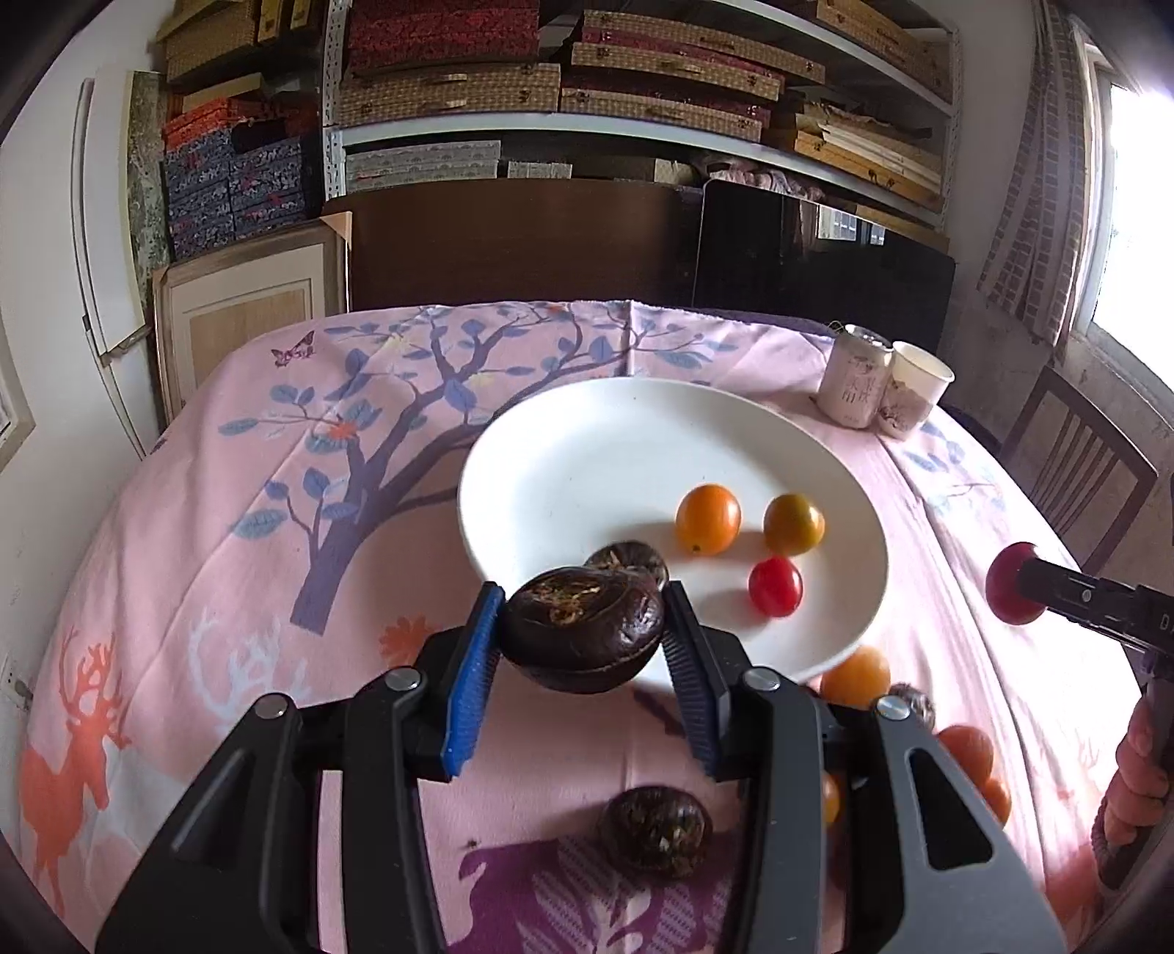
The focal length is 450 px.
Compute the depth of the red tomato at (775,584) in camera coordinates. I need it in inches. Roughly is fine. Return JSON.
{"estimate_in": 8}
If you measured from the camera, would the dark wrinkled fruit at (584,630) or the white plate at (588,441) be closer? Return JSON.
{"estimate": "dark wrinkled fruit"}
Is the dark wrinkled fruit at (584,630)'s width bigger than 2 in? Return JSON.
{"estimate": false}
